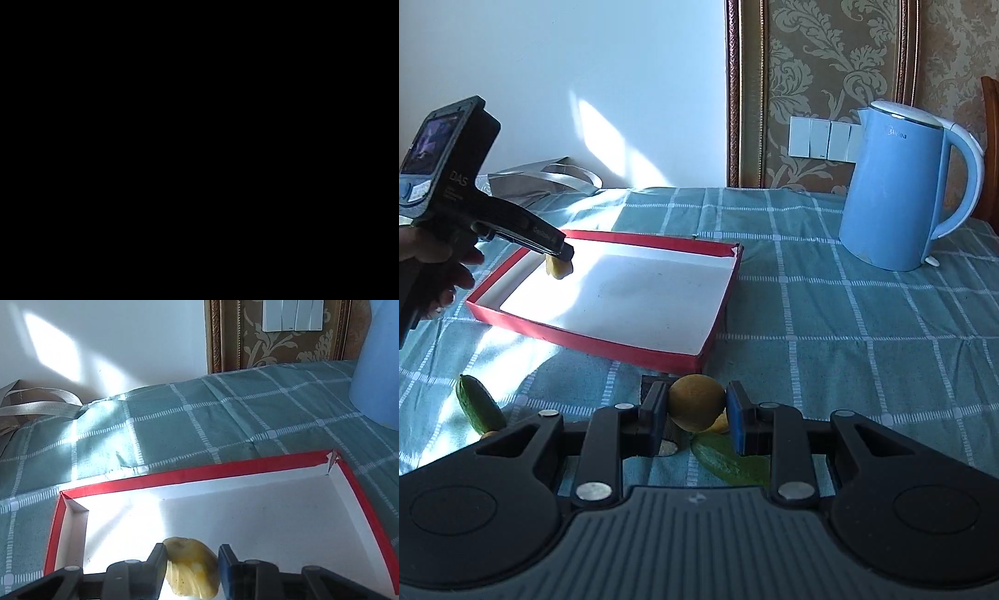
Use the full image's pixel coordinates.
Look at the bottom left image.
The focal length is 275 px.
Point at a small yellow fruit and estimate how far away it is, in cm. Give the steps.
Pixel: (191, 568)
Edges: (190, 538), (193, 597)
Span in the image = sqrt((193 - 190)^2 + (597 - 538)^2) = 59 px
Actual span ≈ 3.1 cm
Distance from the camera = focal length * actual span / span in the image = 275 * 3.1 / 59 = 14.4 cm
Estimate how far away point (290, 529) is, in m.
0.261
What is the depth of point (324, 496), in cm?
28.5
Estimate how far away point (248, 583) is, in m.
0.098
